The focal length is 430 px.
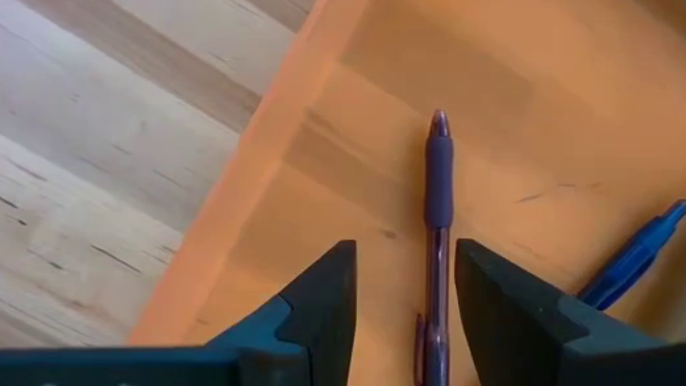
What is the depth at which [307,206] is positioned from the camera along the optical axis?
6.70 inches

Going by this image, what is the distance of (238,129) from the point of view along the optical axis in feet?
0.541

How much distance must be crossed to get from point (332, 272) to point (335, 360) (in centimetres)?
1.7

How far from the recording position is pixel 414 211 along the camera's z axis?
0.174 meters

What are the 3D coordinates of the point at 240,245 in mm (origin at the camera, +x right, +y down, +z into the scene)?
(-40, 20, 170)

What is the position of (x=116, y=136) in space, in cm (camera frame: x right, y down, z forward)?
(-8.3, -2.1, 16.2)

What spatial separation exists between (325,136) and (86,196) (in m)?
0.092

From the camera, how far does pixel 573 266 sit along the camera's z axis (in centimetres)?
18.2

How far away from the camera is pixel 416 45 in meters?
0.165

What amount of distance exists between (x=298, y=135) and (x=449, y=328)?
103mm

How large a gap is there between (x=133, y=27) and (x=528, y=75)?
0.153 metres

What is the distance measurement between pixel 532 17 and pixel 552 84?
28 mm

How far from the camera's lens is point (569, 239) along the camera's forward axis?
0.591 feet

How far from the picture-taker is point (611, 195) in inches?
7.05

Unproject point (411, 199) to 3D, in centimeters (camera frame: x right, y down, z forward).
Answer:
(2.8, 0.3, 17.3)

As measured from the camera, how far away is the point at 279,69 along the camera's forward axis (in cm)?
16.3

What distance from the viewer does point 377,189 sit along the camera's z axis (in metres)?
0.171
